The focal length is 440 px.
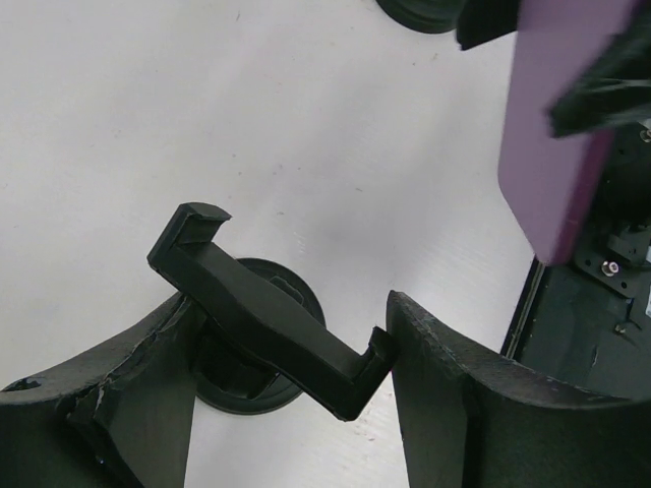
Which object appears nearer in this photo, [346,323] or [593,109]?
[593,109]

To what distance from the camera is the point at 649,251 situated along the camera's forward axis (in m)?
0.434

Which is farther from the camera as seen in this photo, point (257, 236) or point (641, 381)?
point (641, 381)

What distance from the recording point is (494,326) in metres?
0.380

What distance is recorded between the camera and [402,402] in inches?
4.92

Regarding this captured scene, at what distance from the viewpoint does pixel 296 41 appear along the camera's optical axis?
0.418 metres

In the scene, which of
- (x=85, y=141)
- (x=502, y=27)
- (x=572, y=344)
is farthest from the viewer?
(x=572, y=344)

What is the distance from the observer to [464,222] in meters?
0.403

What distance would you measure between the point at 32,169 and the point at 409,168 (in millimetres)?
311

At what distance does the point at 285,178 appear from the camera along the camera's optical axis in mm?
373

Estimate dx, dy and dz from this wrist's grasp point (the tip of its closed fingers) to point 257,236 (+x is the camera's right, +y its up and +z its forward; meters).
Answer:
(-0.045, 0.026, 0.204)

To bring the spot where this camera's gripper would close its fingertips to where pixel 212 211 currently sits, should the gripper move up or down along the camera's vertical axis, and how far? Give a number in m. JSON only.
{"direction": "up", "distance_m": 0.030}

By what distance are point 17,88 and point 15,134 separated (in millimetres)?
41

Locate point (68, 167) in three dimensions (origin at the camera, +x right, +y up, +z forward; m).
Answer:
(-0.200, 0.060, 0.332)

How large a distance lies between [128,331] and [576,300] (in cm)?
41.0

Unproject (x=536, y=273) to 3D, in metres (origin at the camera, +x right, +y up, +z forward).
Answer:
(0.190, -0.027, 0.408)

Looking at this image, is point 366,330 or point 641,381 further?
point 641,381

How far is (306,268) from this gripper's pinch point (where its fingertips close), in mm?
205

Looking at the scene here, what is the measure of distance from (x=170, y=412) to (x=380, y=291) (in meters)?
0.274

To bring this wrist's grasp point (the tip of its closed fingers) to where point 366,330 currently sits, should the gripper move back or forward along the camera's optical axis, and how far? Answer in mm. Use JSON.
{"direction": "forward", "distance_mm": 202}

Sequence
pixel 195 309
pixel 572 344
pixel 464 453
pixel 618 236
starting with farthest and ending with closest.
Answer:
pixel 618 236, pixel 572 344, pixel 195 309, pixel 464 453

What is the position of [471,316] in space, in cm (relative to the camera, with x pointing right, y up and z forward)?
(12.2, -6.1, 37.7)

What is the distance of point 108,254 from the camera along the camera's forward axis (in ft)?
1.051

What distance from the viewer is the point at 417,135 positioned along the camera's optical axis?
1.372 feet

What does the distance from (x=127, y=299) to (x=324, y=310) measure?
0.148m

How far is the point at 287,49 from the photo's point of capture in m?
0.412

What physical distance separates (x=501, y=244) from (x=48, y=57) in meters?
0.422
